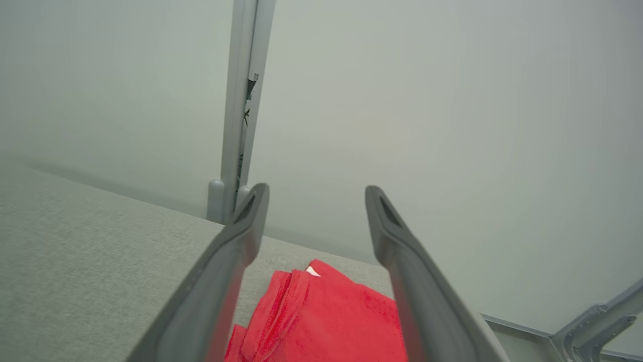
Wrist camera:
Q: Is the distance from the camera to pixel x=383, y=217 smaller than the distance from the camera to pixel x=341, y=191?
A: Yes
Q: Now find how far pixel x=292, y=51 is from pixel x=383, y=217.
A: 41.2cm
Q: Guess how far pixel x=292, y=51 is from the lens.
A: 42.1cm
Q: Tell me the distance from the viewpoint to pixel x=262, y=79.
A: 44.9cm
Q: Can you see whether pixel x=543, y=339 or pixel x=381, y=245 is farther from the camera?
A: Pixel x=543, y=339
Q: Find the depth of pixel x=371, y=70.
A: 42.3cm
Q: how far is it pixel x=381, y=245 to pixel x=371, y=70
A: 40.3cm
